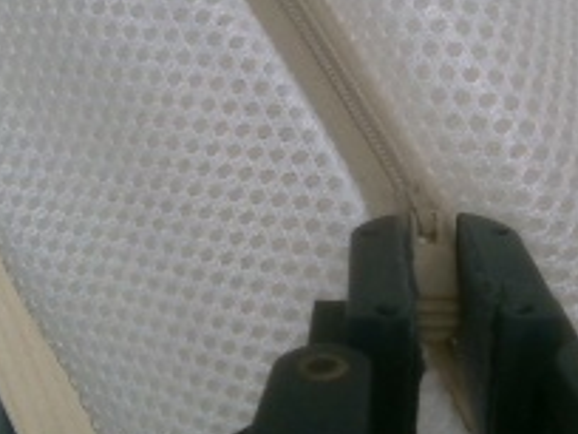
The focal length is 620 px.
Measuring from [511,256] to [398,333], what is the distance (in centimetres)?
2.2

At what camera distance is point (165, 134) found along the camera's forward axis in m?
0.10

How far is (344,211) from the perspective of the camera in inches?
3.72

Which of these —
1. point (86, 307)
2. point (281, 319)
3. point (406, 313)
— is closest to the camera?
point (406, 313)

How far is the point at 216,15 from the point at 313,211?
0.128 ft

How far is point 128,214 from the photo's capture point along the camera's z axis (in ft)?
0.36

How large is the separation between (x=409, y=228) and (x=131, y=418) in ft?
0.19

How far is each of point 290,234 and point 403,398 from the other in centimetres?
3.3

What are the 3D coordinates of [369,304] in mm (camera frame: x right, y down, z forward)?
(10, 11, 77)

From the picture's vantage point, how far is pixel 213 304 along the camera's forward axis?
0.10 metres

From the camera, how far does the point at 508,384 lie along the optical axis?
73mm

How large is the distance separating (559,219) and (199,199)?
0.07 meters

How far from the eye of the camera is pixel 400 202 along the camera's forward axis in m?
0.10

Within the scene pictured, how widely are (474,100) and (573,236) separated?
35mm

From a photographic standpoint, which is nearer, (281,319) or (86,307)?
(281,319)

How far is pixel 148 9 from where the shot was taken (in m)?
0.11

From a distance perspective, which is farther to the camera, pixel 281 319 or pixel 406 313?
pixel 281 319

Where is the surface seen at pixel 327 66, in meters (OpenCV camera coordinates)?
(0.007, -0.025, 0.104)

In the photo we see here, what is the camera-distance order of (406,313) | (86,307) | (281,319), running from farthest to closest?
1. (86,307)
2. (281,319)
3. (406,313)

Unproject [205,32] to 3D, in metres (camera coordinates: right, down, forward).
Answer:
(-0.014, -0.031, 0.106)

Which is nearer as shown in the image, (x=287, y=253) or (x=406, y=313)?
(x=406, y=313)

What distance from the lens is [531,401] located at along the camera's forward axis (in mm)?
73

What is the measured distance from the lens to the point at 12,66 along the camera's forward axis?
0.14 meters
